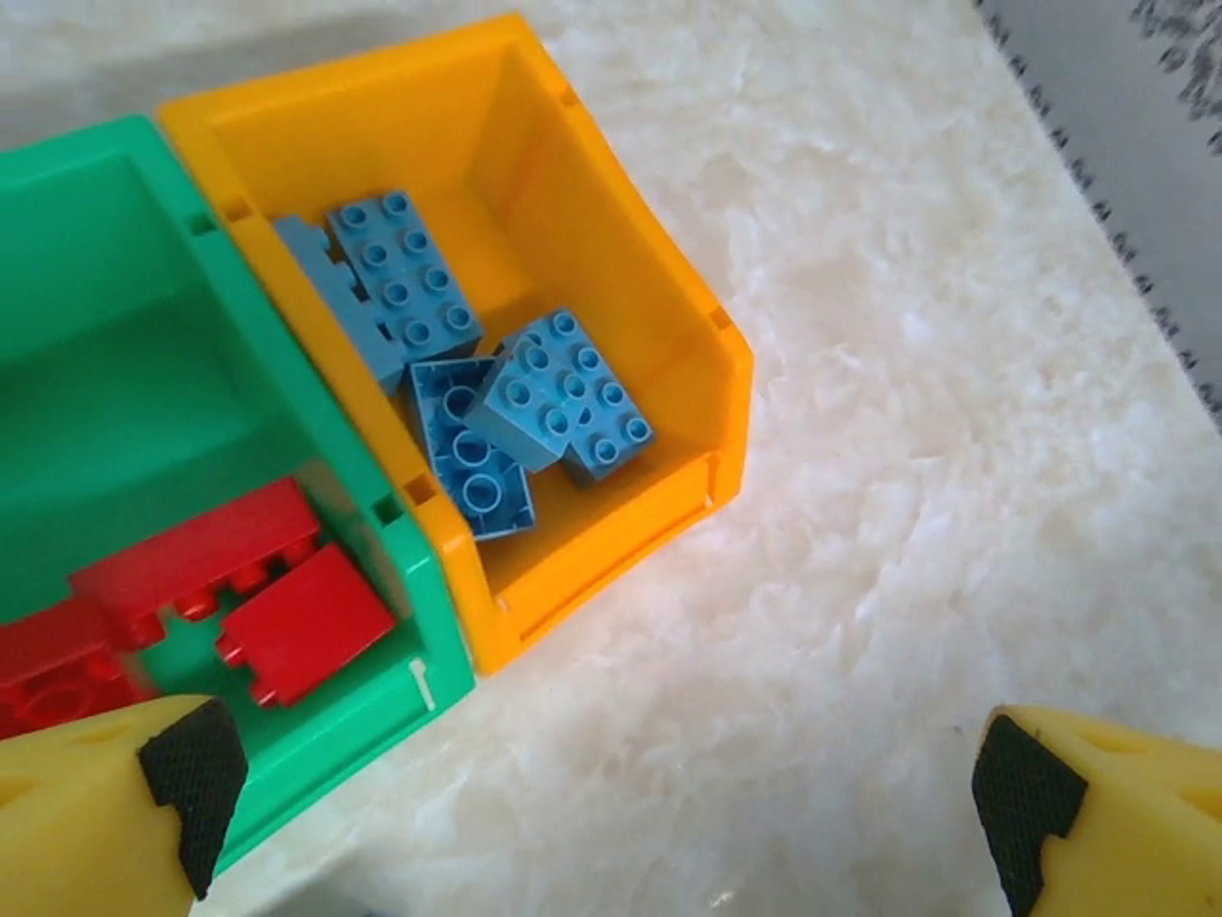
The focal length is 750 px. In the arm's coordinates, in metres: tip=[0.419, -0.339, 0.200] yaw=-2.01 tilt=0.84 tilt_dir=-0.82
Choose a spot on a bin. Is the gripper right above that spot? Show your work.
Bin: pixel (638, 239)
Going straight down, the gripper lands at: (415, 718)
Offset right in the picture ≈ 0.053 m
Offset up in the picture ≈ 0.149 m
Picture right, in the arm's axes = (cos(yaw), sin(yaw)) = (cos(-2.01), sin(-2.01)) = (-0.425, -0.905)
Picture up, in the arm's axes = (-sin(yaw), cos(yaw)) = (0.905, -0.425)
Move = offset right × picture right + offset up × picture up = 0.053 × (-0.425, -0.905) + 0.149 × (0.905, -0.425) = (0.112, -0.111) m
Goal = tip + move = (0.419, -0.339) + (0.112, -0.111) = (0.531, -0.450) m
Distance to move = √(0.112² + (-0.111)²) = 0.158 m
Lined up (within 0.02 m)? 0.158 ≥ 0.02, so no
